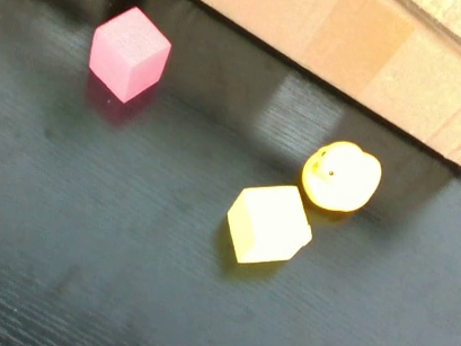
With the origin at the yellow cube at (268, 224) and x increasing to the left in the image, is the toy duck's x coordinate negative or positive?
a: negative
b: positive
a

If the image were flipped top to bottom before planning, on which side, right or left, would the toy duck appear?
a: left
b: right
b

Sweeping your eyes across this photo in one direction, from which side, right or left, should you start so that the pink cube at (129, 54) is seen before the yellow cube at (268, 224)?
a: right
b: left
b

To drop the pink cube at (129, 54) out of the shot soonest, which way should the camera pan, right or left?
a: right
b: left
a

